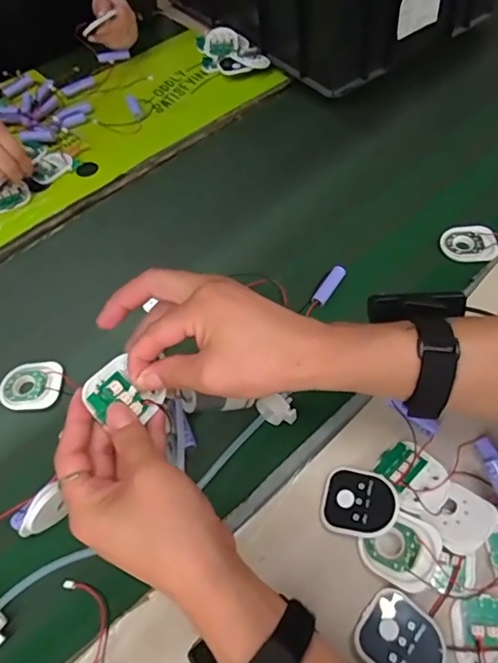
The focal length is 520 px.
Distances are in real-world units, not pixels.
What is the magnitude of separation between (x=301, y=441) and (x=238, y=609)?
18.1cm

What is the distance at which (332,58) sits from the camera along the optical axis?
70.6cm

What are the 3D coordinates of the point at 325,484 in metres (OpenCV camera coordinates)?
(0.062, 0.123, 0.419)

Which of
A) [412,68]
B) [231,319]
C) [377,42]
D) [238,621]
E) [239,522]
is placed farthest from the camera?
[412,68]

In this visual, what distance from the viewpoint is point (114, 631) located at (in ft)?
1.241

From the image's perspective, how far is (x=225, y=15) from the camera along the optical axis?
2.790 ft

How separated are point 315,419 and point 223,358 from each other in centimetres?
16.2

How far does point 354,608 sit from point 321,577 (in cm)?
3.0

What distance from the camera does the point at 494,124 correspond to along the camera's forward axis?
0.887 m

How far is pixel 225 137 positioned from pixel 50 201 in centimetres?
25.4

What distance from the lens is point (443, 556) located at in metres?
0.380

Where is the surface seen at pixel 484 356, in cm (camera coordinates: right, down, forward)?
(14.7, 1.5, 31.9)

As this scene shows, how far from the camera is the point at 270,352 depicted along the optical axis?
329mm

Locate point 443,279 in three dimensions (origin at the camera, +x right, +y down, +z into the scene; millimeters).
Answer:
(214, -57, 564)

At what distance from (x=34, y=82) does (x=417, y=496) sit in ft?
2.678

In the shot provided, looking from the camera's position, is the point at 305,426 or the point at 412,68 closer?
the point at 305,426

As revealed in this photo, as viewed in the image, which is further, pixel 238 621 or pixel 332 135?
pixel 332 135

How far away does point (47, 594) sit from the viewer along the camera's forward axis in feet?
1.391

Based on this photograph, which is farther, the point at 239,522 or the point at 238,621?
the point at 239,522

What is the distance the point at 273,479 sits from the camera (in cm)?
43.3

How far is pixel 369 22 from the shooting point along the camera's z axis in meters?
0.662

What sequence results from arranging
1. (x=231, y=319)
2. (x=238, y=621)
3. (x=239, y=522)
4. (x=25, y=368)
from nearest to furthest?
(x=238, y=621) → (x=231, y=319) → (x=239, y=522) → (x=25, y=368)

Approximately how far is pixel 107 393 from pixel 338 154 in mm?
507
